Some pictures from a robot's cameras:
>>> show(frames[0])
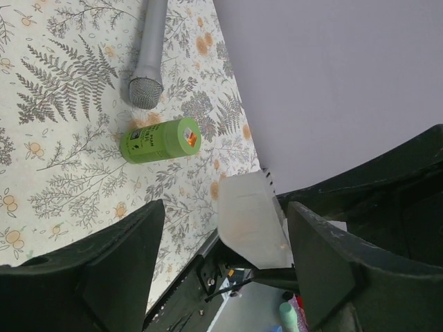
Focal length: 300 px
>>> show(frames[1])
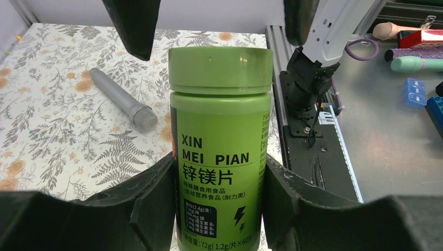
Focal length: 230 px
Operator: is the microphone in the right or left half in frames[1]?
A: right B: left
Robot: B
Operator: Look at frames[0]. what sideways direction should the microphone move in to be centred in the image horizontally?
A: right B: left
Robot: A
